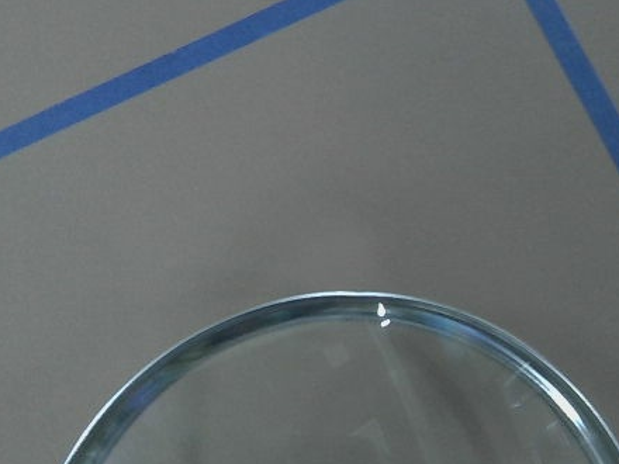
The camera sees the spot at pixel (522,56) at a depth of 24.3 cm.
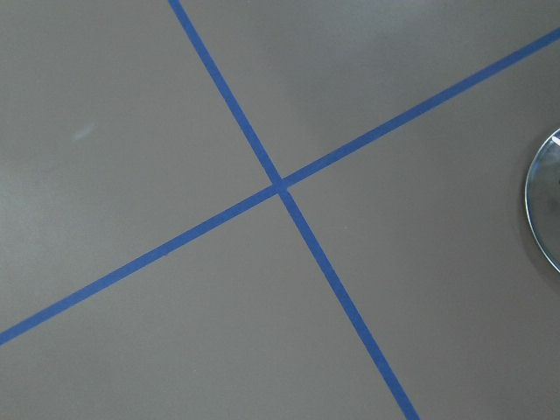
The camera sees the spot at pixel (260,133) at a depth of 39.6 cm.
